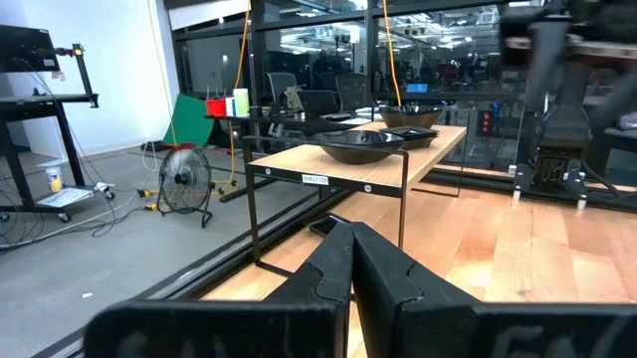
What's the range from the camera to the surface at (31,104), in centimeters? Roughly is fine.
Somewhere near 241 cm.

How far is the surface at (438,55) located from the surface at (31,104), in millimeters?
~3742 mm

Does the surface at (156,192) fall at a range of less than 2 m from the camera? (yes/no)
no

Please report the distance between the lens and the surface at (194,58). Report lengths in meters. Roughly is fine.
I'd estimate 4.70 m.

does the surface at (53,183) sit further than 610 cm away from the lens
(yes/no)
no

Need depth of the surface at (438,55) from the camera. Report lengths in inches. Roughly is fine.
That's 139 in.

